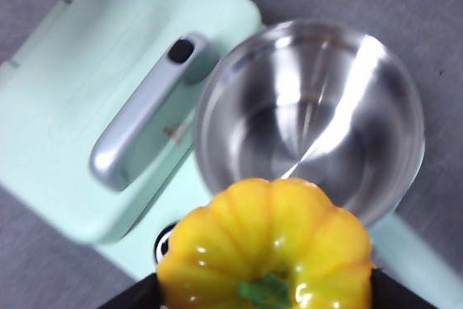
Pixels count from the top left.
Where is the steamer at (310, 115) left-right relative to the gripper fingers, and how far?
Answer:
1.6 in right
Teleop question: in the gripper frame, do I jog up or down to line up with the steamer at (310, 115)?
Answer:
up
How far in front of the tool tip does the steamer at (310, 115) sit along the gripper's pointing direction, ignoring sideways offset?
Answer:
8.9 in
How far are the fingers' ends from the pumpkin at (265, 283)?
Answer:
0.7 in
